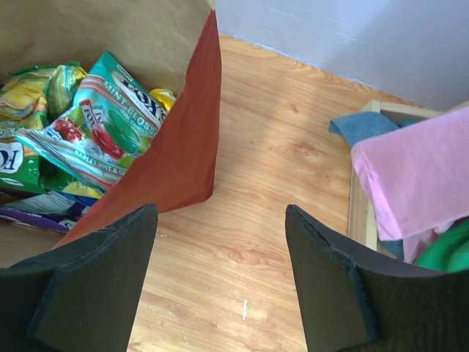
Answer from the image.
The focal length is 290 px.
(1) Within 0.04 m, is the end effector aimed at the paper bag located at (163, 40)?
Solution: Nope.
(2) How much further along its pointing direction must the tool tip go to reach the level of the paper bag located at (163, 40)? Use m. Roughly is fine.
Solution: 0.21
